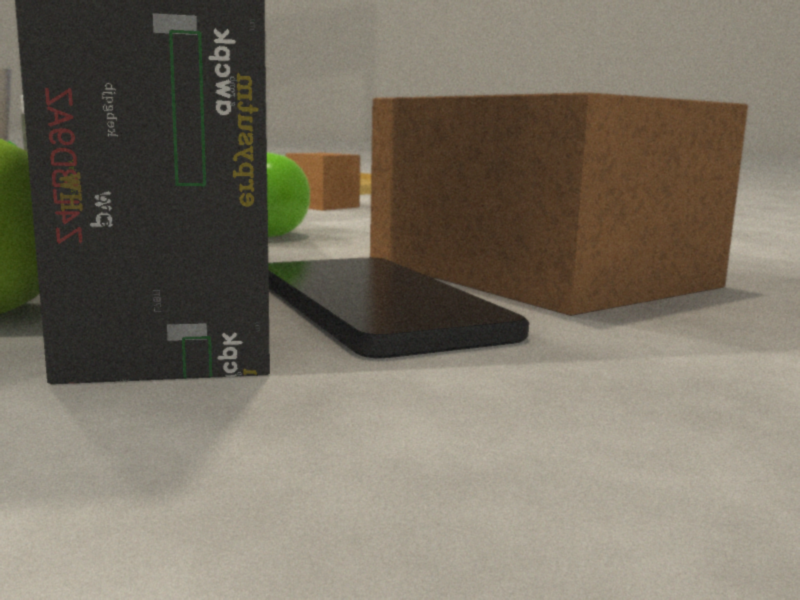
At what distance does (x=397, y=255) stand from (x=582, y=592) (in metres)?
0.289

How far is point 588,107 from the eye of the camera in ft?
0.952

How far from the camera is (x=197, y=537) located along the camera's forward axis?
13.8 cm

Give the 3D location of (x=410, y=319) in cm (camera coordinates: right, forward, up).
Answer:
(0.4, 26.4, -0.7)

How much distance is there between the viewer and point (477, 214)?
34.8 cm

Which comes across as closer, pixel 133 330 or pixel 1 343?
pixel 133 330

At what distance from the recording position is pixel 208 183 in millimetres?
210

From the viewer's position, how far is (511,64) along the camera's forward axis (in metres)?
3.367

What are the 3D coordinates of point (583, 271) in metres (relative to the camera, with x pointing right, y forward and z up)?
(0.075, 0.308, 0.012)

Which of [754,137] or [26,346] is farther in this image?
[754,137]

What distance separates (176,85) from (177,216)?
35 millimetres

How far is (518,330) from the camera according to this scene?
0.265m

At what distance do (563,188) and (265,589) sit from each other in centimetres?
22.2

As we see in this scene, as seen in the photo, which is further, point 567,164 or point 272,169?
point 272,169

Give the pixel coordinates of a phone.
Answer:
(392, 308)

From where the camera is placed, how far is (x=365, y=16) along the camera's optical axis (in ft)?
11.550

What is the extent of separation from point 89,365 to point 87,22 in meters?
0.093

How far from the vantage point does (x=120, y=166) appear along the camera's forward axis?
0.204 meters
